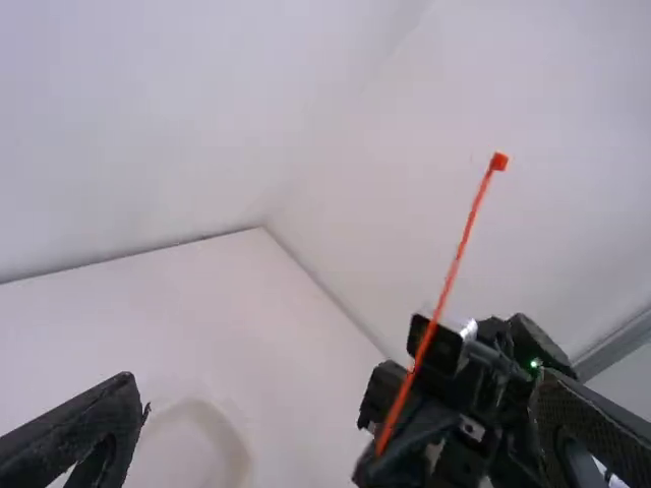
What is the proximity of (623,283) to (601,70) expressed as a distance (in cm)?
43.0

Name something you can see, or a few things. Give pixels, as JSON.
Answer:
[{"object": "tie", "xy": [451, 276]}]

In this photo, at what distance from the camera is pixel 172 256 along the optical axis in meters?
0.773

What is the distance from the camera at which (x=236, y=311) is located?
2.550 ft

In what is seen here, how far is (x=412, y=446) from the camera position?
0.827 feet

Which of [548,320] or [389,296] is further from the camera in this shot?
[389,296]

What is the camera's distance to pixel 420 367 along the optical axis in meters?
0.291

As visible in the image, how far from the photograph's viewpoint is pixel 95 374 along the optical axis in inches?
20.02

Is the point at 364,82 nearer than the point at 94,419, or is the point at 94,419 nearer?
the point at 94,419

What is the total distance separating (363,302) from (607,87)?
2.309 feet

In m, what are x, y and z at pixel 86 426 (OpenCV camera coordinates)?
(-0.047, 0.034, 0.075)

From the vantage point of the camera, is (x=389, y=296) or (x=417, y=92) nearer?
(x=417, y=92)

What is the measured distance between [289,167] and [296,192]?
0.115m

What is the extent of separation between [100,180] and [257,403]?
412 mm

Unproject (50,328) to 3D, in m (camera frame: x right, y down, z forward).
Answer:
(-0.371, 0.106, 0.513)

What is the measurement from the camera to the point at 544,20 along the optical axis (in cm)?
79.8

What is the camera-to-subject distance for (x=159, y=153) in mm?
581

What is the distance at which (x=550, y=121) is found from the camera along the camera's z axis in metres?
0.819
